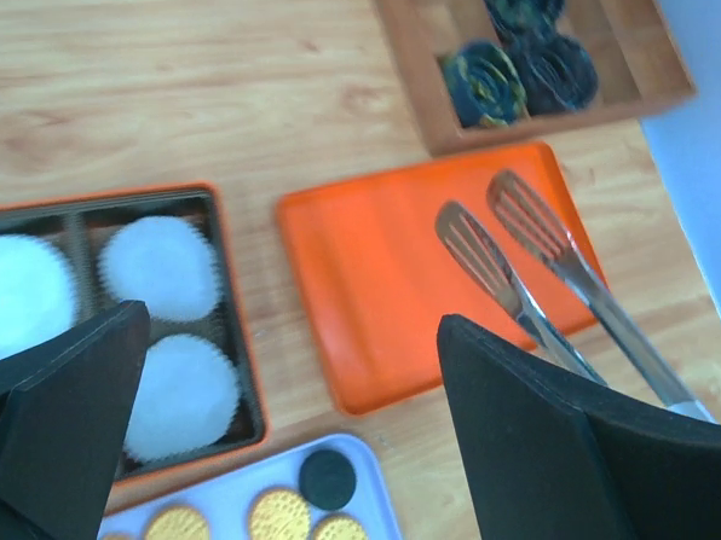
[request] If the items were numbered upward starting from the bottom of the picture, which of the golden cookie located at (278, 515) or the orange lid gets the smaller number?
Options: the golden cookie | the orange lid
[reply] the golden cookie
[request] After applying np.flipud to the image, which would appear lower, the orange lid or the golden cookie?
Options: the orange lid | the golden cookie
[reply] the orange lid
